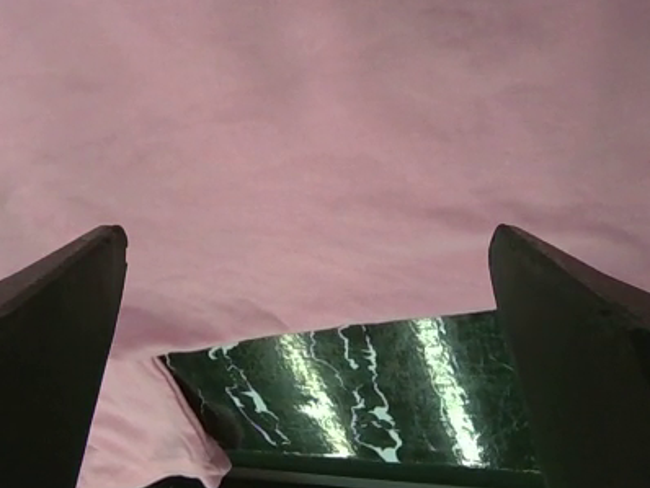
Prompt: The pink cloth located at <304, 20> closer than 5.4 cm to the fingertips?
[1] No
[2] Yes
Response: 1

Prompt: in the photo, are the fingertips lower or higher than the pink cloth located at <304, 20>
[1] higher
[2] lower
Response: 2

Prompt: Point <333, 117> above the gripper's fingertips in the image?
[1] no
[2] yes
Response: 2

